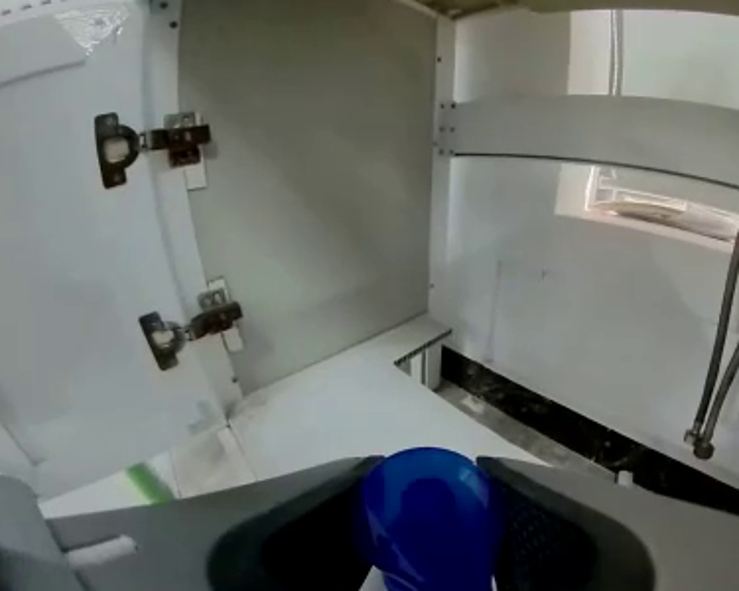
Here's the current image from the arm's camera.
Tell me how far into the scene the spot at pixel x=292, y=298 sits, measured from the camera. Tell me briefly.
Depth: 371 mm.
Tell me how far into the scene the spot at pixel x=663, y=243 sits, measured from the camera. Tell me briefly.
Depth: 251 mm.
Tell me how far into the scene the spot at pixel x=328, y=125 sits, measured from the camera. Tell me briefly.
Depth: 336 mm.
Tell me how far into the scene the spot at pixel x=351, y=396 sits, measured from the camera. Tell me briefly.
Depth: 355 mm.
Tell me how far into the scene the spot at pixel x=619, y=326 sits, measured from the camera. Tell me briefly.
Depth: 318 mm.
